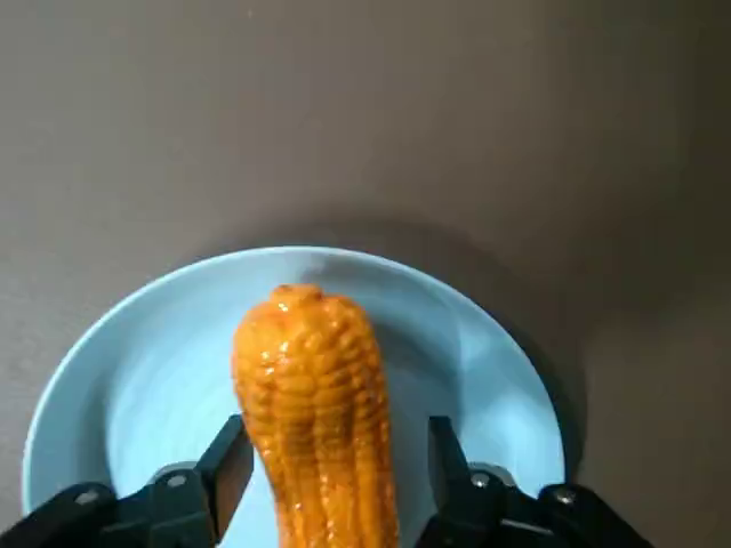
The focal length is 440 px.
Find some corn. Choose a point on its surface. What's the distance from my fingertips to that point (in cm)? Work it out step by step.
Where the fingertips would meet: pixel (342, 430), depth ≈ 15.6 cm
Corn: pixel (308, 370), depth ≈ 11.2 cm
Ahead = object depth - fingertip depth = 11.2 - 15.6 = -4.4 cm
Right of the fingertips ≈ -0.6 cm
Down from the fingertips ≈ -3.1 cm
Distance = √(ahead² + right² + down²) = √((-4.4)² + (-0.6)² + (-3.1)²) = 5.4 cm
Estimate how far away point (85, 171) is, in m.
0.144
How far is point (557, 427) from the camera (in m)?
0.160
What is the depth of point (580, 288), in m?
0.163
